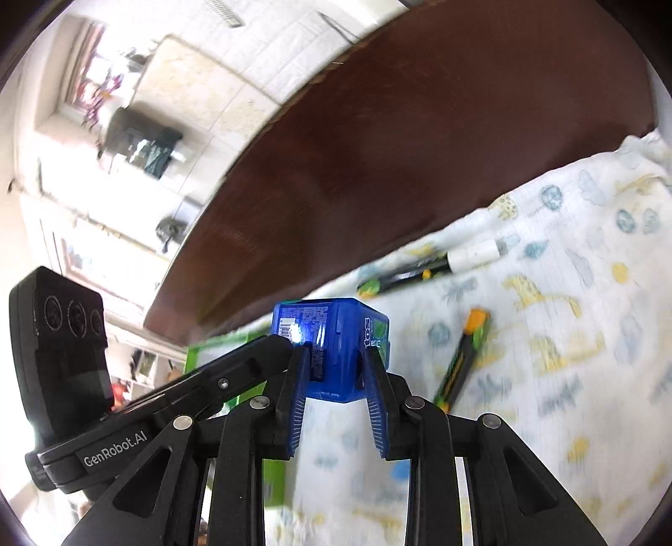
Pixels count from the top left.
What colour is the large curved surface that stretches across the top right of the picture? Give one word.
Brown
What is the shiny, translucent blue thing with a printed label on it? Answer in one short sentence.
It looks like a small blue plastic container or bottle.
What depth would a depth sensor at the camera report for the spot at x=474, y=254? Use a full sentence.
The z-distance from the camera to the spot at x=474, y=254 is 17.5 centimeters.
Does the camera see the point at x=530, y=270 at a greater distance than the spot at x=546, y=336? Answer yes or no.
yes
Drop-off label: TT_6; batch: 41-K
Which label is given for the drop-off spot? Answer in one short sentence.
The drop-off label is TT_6.
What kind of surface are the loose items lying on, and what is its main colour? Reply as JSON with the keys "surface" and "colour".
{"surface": "patterned cloth", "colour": "white"}
